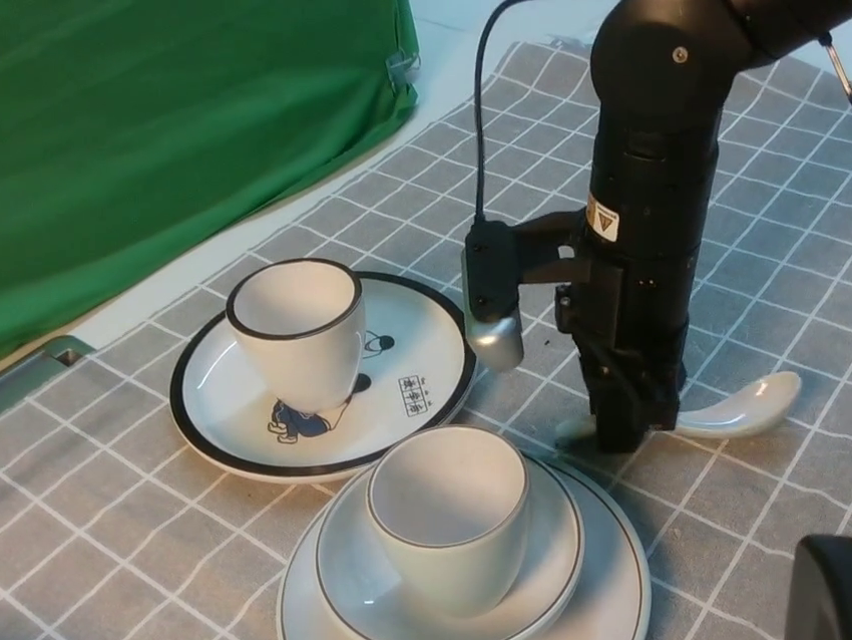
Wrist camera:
how wide would u say the black-rimmed white cup located at 295,307 is
Measure in millimeters. 72 mm
